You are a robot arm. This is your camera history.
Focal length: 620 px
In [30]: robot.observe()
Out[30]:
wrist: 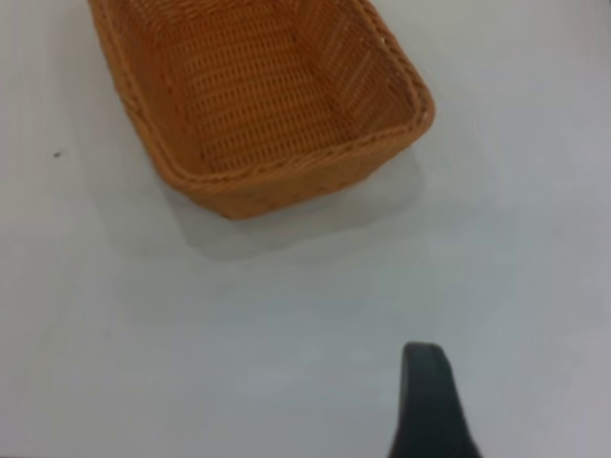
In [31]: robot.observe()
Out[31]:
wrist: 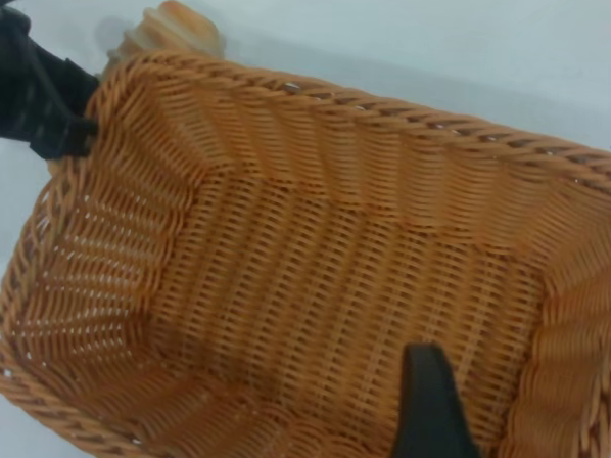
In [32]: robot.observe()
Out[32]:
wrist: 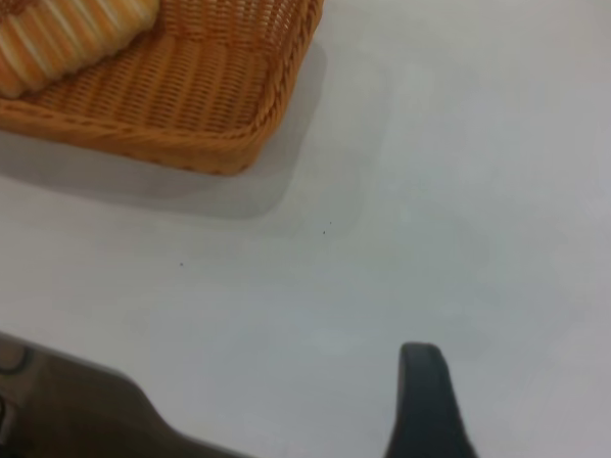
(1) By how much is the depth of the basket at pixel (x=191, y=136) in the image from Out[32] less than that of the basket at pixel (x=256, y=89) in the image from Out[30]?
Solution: 15.5 cm.
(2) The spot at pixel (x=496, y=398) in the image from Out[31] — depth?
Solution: 32.0 cm.
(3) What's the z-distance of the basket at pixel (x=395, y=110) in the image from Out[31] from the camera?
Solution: 30.0 cm.
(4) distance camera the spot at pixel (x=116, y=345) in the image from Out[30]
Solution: 43.2 cm.
